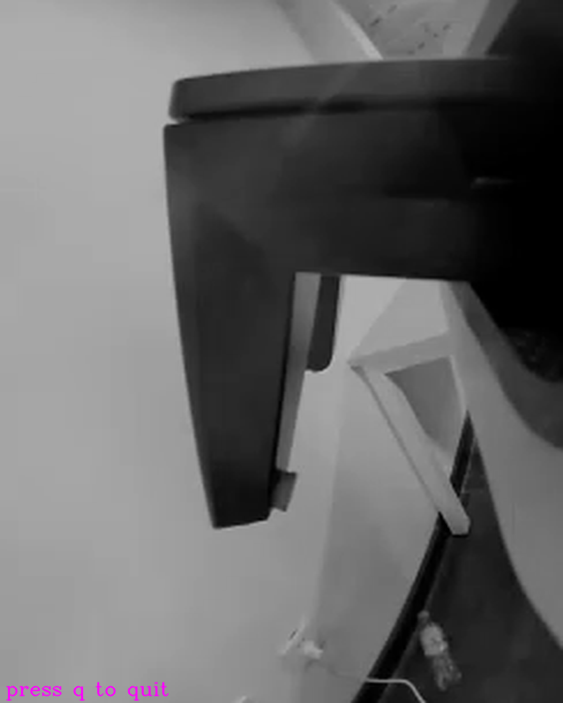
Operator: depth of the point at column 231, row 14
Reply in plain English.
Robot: From the lens, the point at column 231, row 14 is about 37.4 inches away.
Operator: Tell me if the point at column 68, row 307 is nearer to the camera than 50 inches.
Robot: yes
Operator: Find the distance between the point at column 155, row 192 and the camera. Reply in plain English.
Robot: Relative to the camera, the point at column 155, row 192 sits at a depth of 25.8 inches.
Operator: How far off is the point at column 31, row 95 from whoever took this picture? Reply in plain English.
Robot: The distance between the lens and the point at column 31, row 95 is 17.4 inches.
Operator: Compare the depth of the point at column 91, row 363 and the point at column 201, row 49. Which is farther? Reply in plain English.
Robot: Between the point at column 91, row 363 and the point at column 201, row 49, the object deeper in the scene is the point at column 201, row 49.
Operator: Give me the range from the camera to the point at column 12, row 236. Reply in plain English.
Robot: The distance from the camera to the point at column 12, row 236 is 17.5 inches.
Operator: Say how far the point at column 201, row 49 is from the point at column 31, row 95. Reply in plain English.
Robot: distance from the point at column 201, row 49 to the point at column 31, row 95 is roughly 25.9 inches
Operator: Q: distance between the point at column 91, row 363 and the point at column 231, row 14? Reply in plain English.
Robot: The point at column 91, row 363 and the point at column 231, row 14 are 55.9 inches apart.
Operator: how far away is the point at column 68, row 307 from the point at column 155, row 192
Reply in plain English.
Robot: A straight line from the point at column 155, row 192 to the point at column 68, row 307 would be 12.3 inches long.
